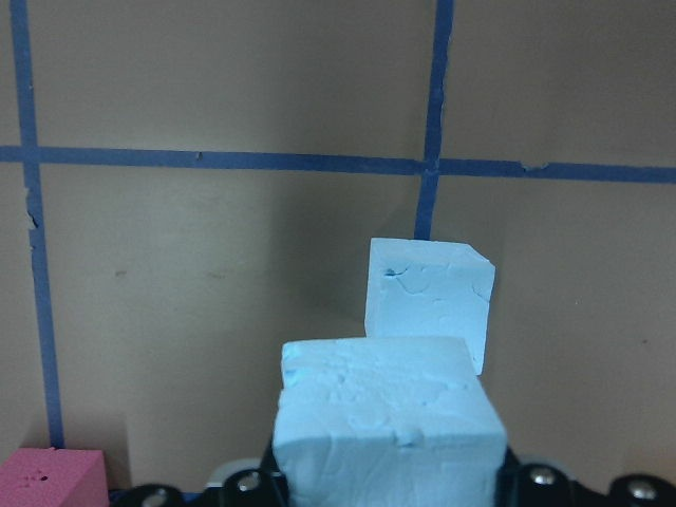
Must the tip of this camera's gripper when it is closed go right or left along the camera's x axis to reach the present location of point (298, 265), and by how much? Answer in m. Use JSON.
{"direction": "left", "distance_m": 0.036}

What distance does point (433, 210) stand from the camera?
268 millimetres

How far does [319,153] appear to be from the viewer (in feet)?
0.85

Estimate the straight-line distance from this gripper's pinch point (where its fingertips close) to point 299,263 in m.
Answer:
0.13

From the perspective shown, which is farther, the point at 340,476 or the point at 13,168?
the point at 13,168

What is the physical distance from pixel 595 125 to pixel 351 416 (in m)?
0.22

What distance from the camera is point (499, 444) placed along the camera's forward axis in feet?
0.38

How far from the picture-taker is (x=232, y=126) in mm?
256

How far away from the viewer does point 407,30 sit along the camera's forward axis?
247 millimetres

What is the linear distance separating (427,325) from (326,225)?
7.9 centimetres

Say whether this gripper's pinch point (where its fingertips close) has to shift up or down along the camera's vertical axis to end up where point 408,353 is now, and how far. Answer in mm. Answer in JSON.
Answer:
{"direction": "up", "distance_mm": 28}

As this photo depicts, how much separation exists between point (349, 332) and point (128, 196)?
14.3cm

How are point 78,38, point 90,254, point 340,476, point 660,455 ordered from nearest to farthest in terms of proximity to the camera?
point 340,476 < point 78,38 < point 90,254 < point 660,455

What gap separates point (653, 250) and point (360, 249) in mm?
164

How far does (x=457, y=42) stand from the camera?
249mm

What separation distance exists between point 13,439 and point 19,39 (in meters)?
0.22

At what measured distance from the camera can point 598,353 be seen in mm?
287

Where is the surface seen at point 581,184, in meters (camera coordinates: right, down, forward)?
(0.131, -0.039, 0.266)

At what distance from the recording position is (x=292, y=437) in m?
0.11

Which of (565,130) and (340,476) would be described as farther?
(565,130)

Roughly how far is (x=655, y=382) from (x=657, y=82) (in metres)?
0.17

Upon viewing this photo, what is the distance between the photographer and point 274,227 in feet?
0.88

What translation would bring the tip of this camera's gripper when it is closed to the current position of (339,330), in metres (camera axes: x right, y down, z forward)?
(-0.013, -0.014, 0.124)

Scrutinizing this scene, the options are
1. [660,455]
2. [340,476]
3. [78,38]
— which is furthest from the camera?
[660,455]

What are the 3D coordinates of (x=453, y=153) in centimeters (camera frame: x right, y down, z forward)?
(6.0, -5.5, 26.2)

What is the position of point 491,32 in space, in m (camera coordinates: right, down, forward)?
(0.076, -0.113, 0.247)
